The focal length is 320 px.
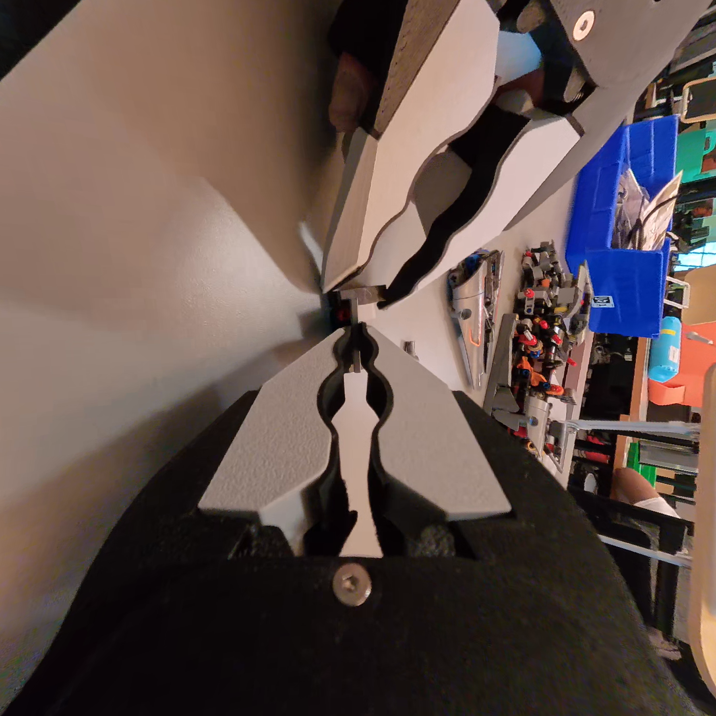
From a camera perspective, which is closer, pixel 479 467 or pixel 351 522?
pixel 479 467

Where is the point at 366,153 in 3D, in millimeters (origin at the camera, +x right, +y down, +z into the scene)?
(3, -67, 106)

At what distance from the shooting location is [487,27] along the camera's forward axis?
9.1cm

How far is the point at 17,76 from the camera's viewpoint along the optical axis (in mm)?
80

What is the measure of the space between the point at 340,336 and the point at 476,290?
0.473 feet

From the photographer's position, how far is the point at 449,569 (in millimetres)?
51

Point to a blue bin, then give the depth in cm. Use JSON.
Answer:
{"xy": [621, 224], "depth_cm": 47.3}

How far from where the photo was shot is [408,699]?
3.9 centimetres

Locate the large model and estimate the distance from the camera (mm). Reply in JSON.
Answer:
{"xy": [546, 329], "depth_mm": 310}

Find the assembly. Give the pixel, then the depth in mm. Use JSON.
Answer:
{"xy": [343, 308], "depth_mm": 152}

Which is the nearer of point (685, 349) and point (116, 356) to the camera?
point (116, 356)

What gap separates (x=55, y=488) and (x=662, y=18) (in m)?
0.223

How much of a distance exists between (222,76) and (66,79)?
4.8 centimetres

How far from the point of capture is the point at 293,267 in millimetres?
141

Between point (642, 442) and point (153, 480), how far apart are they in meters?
1.601

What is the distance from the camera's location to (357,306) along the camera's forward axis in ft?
0.500

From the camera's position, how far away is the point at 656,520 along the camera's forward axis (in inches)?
35.24

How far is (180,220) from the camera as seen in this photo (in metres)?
0.108

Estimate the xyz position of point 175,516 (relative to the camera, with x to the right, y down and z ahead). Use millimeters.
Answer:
(-35, 30, 62)

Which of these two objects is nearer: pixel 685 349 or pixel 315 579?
pixel 315 579
